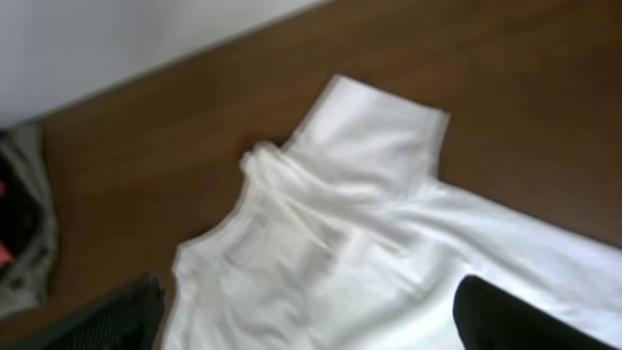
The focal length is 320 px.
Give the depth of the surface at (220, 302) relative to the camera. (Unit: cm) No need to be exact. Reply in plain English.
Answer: Roughly 42 centimetres from the viewpoint.
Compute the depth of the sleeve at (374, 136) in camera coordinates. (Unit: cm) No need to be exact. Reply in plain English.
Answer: Roughly 37 centimetres.
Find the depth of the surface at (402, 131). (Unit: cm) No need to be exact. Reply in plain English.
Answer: Roughly 36 centimetres.
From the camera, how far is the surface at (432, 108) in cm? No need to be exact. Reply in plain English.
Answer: Looks like 35 centimetres.
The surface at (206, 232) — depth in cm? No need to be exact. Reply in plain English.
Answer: Its depth is about 43 centimetres.
